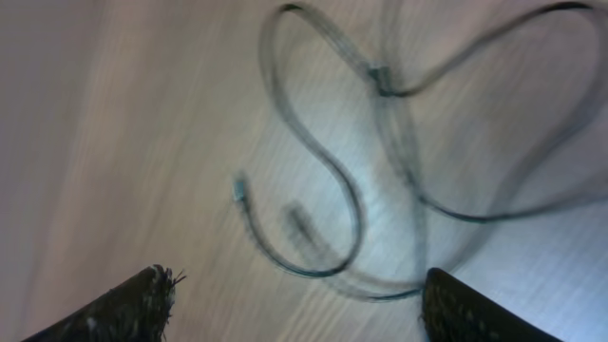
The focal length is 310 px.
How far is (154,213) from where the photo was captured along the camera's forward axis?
0.38 meters

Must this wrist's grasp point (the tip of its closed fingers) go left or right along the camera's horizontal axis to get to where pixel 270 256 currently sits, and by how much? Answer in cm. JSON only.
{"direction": "left", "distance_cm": 3.3}

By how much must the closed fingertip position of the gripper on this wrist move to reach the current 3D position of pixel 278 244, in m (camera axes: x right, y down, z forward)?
(-0.024, 0.045, 0.233)

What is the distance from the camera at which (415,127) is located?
0.27 m

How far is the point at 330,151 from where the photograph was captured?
0.983 ft

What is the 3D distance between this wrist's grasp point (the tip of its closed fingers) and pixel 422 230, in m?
0.21

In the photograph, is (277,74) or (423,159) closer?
(423,159)

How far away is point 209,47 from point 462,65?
251 mm

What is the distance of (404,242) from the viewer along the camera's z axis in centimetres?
28.4

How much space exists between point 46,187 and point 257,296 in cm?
34.8

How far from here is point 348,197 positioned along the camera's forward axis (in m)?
0.30

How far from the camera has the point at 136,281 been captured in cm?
8.0

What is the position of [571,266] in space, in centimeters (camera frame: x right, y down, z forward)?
(21.3, 7.7, 24.1)

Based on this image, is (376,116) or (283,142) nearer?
(376,116)

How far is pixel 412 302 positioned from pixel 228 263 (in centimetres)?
19.9

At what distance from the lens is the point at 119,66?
380 millimetres

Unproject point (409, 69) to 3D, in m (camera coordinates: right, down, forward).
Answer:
(0.095, -0.087, 0.268)

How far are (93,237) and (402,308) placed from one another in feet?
1.34

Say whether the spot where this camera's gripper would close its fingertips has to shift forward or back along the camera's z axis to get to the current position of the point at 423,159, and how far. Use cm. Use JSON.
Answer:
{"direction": "forward", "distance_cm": 17.7}

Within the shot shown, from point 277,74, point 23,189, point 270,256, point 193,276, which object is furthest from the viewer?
point 23,189

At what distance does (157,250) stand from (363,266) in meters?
0.26

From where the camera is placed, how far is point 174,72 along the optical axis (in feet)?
1.16

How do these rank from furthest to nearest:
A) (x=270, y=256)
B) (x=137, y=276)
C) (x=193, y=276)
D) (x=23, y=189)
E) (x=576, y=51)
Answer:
(x=23, y=189) > (x=193, y=276) > (x=270, y=256) > (x=576, y=51) > (x=137, y=276)

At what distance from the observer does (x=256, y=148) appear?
327 millimetres

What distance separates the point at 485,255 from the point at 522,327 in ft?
0.77

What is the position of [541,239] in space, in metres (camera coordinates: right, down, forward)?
(0.194, 0.057, 0.247)
